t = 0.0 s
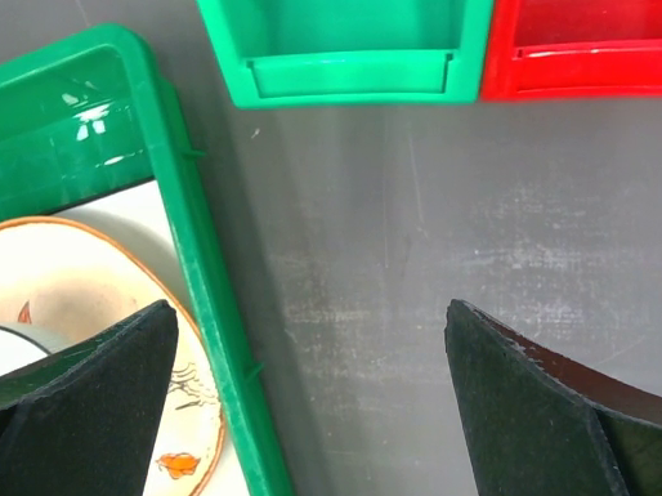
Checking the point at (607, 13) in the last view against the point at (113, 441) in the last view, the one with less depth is the point at (113, 441) in the last view.
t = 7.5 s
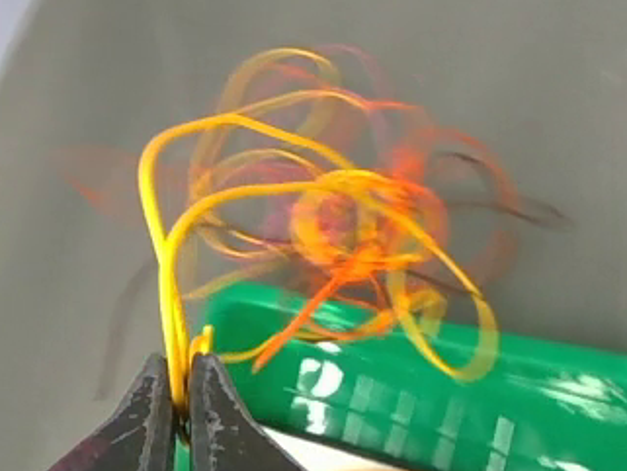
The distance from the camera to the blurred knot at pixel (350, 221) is 45.4 centimetres.
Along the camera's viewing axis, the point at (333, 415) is 42.0 centimetres out.
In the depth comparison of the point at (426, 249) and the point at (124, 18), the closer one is the point at (426, 249).
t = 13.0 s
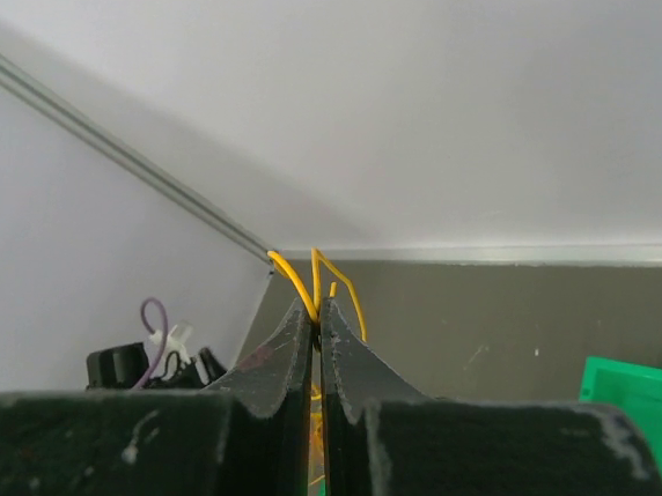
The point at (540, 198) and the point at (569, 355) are 18.6 centimetres apart.
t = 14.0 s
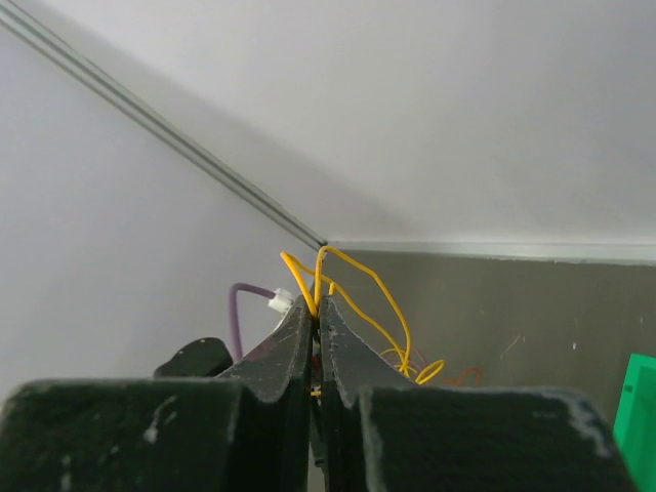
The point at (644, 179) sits 42.6 centimetres from the camera.
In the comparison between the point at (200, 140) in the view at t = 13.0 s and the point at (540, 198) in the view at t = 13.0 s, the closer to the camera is the point at (540, 198) in the view at t = 13.0 s.
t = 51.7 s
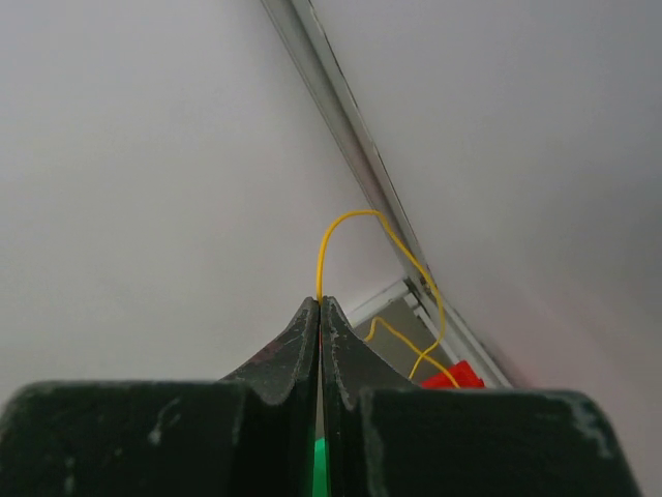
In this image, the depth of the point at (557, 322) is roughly 28.5 centimetres.
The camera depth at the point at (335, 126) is 42.0 centimetres.
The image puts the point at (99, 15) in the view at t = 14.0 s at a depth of 56.2 centimetres.
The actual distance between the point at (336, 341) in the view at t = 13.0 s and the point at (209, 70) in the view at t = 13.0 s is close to 51.2 centimetres.
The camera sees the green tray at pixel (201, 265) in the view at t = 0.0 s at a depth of 23.9 centimetres.
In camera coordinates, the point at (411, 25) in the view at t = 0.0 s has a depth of 26.7 centimetres.
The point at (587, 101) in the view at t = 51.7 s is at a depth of 14.8 centimetres.
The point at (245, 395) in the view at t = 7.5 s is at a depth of 44.0 centimetres.
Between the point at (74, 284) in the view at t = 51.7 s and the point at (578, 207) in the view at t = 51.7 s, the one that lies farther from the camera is the point at (74, 284) in the view at t = 51.7 s.
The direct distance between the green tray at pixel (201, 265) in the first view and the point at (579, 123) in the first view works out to 20.5 centimetres.
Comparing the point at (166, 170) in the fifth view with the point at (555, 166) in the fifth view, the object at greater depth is the point at (166, 170) in the fifth view.
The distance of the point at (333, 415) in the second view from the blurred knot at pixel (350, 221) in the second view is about 11.2 centimetres.
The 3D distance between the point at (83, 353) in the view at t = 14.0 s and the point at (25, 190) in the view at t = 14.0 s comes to 29.4 centimetres.
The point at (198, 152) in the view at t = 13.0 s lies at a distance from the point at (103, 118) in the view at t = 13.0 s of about 17.4 centimetres.
